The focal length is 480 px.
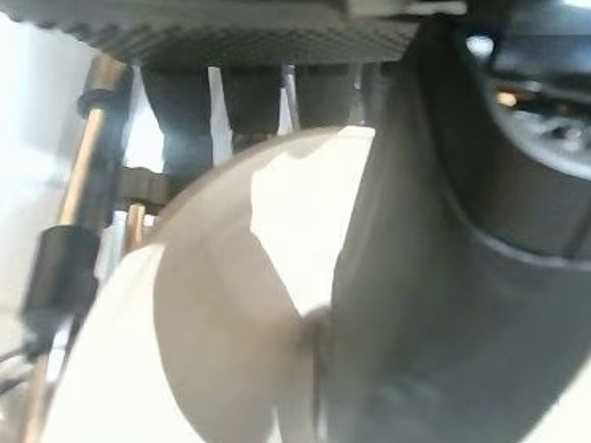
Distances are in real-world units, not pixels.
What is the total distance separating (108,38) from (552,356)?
76mm

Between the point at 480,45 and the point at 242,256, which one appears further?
the point at 242,256

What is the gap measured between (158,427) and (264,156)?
6.1 centimetres

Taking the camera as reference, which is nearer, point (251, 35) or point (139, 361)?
point (251, 35)

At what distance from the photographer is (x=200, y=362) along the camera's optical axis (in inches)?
4.19

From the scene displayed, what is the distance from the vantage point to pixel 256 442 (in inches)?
4.24

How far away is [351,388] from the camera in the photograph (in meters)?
0.081

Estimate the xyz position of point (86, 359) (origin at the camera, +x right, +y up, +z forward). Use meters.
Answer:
(-0.040, -0.026, 0.096)

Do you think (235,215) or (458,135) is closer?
(458,135)

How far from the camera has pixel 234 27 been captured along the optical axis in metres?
0.066

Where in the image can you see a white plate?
[239,315]

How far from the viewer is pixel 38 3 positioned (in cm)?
6.0

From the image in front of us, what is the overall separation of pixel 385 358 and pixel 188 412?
0.175 feet

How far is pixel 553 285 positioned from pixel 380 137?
26 mm

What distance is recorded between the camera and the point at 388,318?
0.066 meters

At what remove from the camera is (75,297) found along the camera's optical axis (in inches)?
3.89

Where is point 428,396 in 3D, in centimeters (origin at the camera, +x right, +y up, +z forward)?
(1.9, -2.5, 7.0)

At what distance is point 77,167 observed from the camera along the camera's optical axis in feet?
0.358
